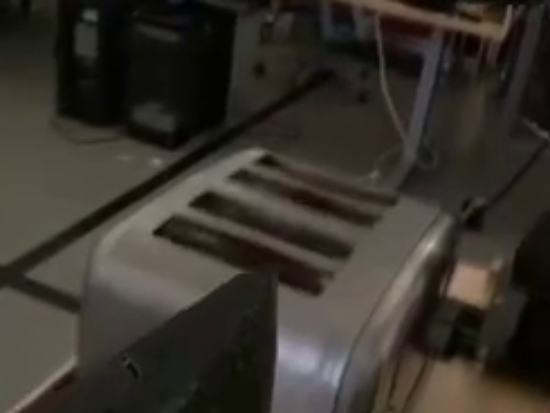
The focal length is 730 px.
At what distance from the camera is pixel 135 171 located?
2984mm

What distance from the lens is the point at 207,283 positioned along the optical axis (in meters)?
0.52

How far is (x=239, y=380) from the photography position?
0.278ft

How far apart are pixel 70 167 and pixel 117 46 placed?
1.901ft

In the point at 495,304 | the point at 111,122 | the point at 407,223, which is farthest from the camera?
the point at 111,122

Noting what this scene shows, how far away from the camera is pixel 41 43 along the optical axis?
4.17 m

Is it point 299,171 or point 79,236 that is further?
point 79,236

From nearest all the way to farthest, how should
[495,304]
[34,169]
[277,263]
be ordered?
1. [277,263]
2. [495,304]
3. [34,169]

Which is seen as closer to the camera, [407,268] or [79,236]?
[407,268]

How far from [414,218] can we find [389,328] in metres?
0.15

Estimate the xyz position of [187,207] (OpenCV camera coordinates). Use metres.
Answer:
(-0.067, 0.000, 0.590)

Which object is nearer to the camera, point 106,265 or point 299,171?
point 106,265

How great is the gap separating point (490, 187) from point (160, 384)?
3.22m

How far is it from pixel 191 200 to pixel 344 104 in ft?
10.91

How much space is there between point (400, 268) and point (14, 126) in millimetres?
2964

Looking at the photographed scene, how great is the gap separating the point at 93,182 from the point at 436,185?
55.36 inches

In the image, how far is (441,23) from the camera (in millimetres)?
2681

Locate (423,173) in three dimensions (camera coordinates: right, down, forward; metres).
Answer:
(0.670, -0.147, 3.207)

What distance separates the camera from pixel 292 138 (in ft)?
11.13

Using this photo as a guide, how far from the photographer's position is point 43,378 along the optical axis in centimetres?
192.8

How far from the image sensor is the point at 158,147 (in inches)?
126.78

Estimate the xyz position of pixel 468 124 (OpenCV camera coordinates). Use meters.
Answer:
(1.016, -0.430, 3.711)

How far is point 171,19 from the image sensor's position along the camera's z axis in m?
3.08
